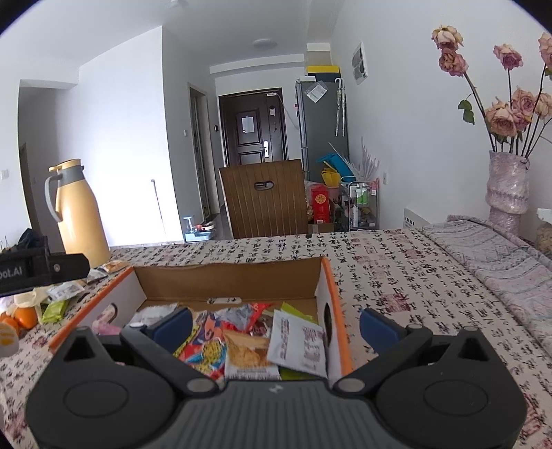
[request] Is it the spot at (x=279, y=147) or the spot at (x=455, y=357) that's farther from the camera? Use a full sentence.
[reply] Depth comparison of the spot at (x=279, y=147) and the spot at (x=455, y=357): the farther is the spot at (x=279, y=147).
[request] Is the spot at (x=221, y=314) in front of the spot at (x=294, y=169), as seen from the camera? Return a boolean.
[reply] true
[request] How far away from the viewer does the spot at (x=462, y=141) sit in cm? Use a full sentence.
[reply] The depth of the spot at (x=462, y=141) is 76.2 cm.
[request] Tell me the distance between the camera and the spot at (x=290, y=208). Use cm. Use a full sentence.
[reply] The scene depth at the spot at (x=290, y=208) is 122.0 cm.
[request] If I drew a straight line from the spot at (x=290, y=208) to the spot at (x=279, y=147), how long would it be in cm? Use a full sentence.
[reply] The segment joining the spot at (x=290, y=208) and the spot at (x=279, y=147) has a length of 370.0 cm.
[request] Depth of the spot at (x=198, y=384) from the viewer in cm? Use a full sentence.
[reply] The z-distance from the camera to the spot at (x=198, y=384) is 5.6 cm.
[request] Now find how far the spot at (x=198, y=384) is from the spot at (x=455, y=357). Use cm. Use a full sentence.
[reply] From the spot at (x=455, y=357) to the spot at (x=198, y=384) it is 7.3 cm.
